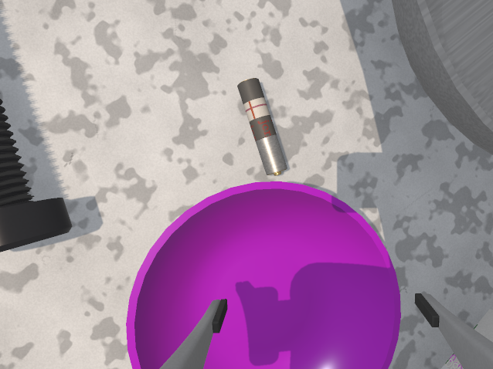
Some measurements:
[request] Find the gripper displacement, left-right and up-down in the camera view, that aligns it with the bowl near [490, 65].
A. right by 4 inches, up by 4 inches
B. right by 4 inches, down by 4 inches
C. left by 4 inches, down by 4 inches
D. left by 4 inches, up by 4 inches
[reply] A
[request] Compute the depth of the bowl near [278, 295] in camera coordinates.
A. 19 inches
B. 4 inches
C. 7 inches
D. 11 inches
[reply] C
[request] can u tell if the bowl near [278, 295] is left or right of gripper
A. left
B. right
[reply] A
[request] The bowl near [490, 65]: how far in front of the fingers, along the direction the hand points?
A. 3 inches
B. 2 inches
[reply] A
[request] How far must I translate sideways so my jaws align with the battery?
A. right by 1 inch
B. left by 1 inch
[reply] B
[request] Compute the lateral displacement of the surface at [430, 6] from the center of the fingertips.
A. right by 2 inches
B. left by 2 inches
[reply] A
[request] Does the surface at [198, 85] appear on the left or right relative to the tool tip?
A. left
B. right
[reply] A
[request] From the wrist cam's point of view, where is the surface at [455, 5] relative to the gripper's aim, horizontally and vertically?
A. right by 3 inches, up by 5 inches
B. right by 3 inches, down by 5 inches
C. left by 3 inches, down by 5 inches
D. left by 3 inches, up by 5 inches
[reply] A
